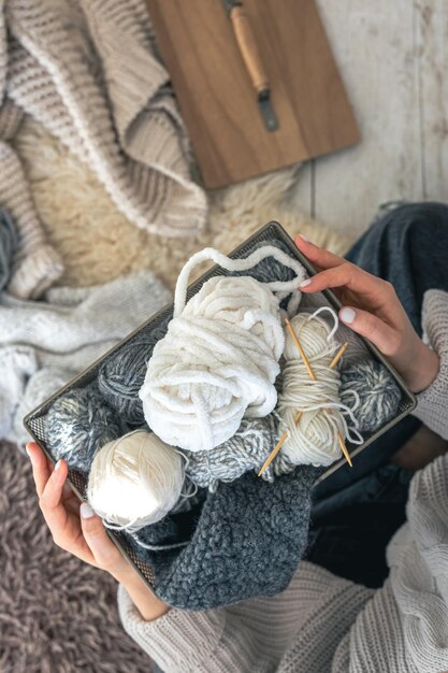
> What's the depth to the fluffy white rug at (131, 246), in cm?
162.0 centimeters
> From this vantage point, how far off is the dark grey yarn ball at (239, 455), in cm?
99.8 centimeters
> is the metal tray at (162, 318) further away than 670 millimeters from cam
Yes
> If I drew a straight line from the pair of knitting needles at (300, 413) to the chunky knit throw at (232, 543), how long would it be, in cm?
14.9 centimeters
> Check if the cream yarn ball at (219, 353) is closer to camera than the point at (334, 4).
Yes
